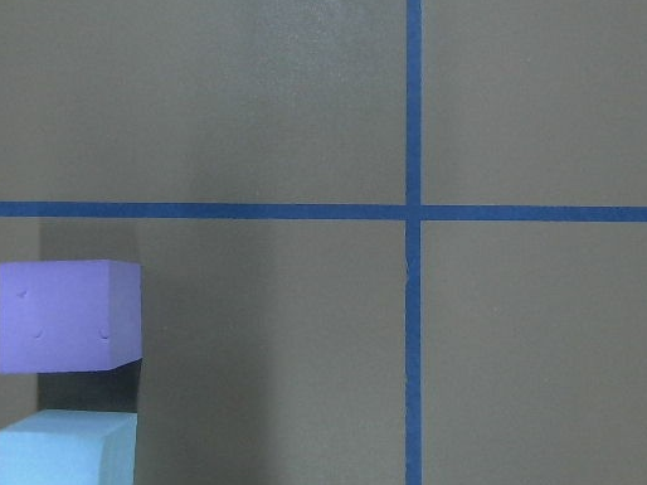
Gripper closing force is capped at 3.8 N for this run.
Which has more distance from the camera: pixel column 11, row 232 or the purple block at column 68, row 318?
Pixel column 11, row 232
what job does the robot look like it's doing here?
It looks like it's handling or arranging blocks on a surface marked with lines.
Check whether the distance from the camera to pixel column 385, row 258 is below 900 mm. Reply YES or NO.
YES
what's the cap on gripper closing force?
3.8 N
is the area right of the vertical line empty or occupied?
empty
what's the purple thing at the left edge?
It's a purple block, partly cut off by the edge of the photo.
